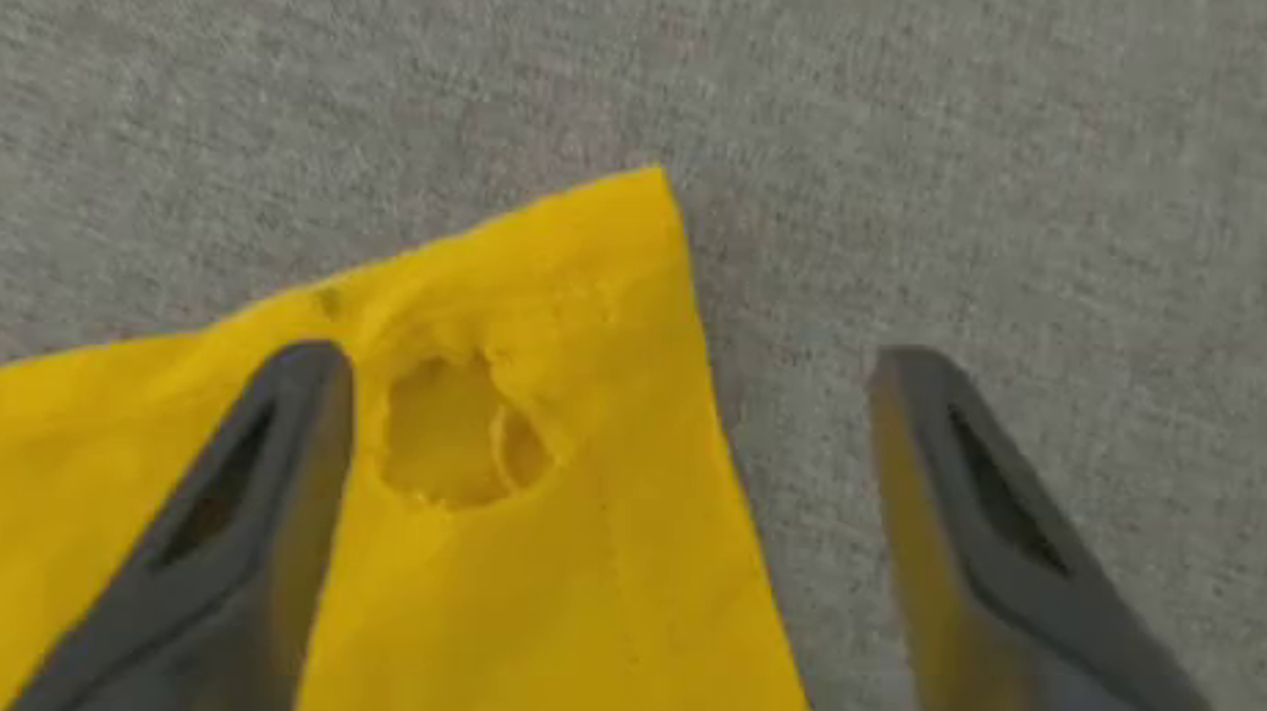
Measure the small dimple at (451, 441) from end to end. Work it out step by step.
Physical span ≈ 1.9 cm
Opposite edges: (404, 376), (495, 501)
Span in pixels = sqrt((495 - 404)^2 + (501 - 376)^2) = 155 px
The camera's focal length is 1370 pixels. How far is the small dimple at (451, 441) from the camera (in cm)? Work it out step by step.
Distance from the camera = focal length * physical span / span in pixels = 1370 * 1.9 / 155 = 16.8 cm
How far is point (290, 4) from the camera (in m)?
0.18
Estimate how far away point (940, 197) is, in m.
0.19
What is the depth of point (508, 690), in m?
0.16
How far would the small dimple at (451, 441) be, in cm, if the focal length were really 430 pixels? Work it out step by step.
Distance from the camera = focal length * physical span / span in pixels = 430 * 1.9 / 155 = 5.3 cm
